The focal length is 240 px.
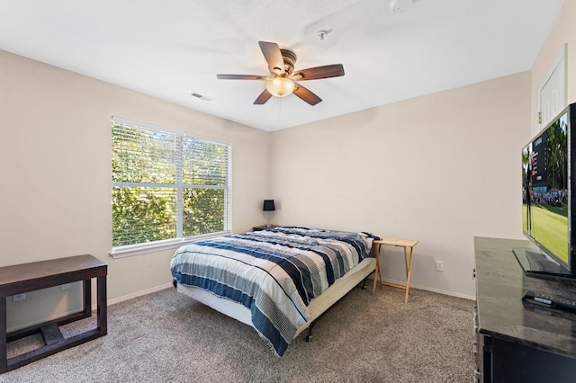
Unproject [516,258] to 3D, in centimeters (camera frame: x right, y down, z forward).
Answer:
(145, 43, 154)

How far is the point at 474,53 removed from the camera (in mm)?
2287

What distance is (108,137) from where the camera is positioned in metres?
2.90

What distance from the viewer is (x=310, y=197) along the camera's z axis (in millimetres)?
4445

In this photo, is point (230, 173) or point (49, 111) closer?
point (49, 111)

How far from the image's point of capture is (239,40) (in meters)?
2.09

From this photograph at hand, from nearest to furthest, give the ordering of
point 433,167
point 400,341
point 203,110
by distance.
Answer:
point 400,341
point 433,167
point 203,110

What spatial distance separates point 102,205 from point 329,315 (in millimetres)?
2887

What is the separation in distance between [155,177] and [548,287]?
380 cm

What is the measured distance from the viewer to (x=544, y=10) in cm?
174

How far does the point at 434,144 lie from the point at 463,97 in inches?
24.3

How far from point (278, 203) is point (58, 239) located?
10.7ft

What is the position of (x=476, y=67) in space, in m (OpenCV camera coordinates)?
(1.98, -1.30, 2.54)

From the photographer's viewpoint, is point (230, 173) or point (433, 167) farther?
point (230, 173)

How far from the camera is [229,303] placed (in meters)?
2.25

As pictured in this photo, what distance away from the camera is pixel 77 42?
2.14 metres

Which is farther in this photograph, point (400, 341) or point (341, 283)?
point (341, 283)

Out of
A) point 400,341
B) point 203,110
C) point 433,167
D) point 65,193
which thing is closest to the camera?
point 400,341

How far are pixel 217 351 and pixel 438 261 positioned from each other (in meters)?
2.79

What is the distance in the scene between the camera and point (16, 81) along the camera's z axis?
7.60 feet

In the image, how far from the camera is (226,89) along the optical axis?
3.04 m

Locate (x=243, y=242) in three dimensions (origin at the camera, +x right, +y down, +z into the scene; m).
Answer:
(-0.53, 0.60, 2.87)

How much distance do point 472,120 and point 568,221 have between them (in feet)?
7.99
